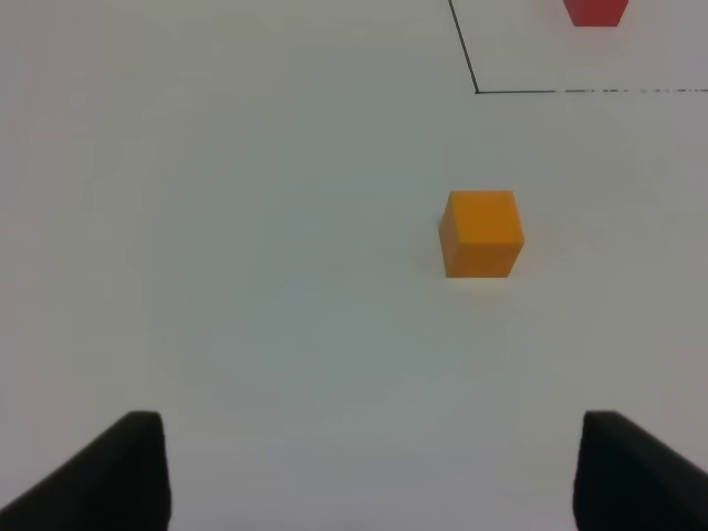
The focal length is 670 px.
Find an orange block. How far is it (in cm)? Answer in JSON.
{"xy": [481, 233], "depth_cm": 39.1}
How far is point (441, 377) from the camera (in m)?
0.38
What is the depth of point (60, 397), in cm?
35.1
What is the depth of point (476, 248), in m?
0.39
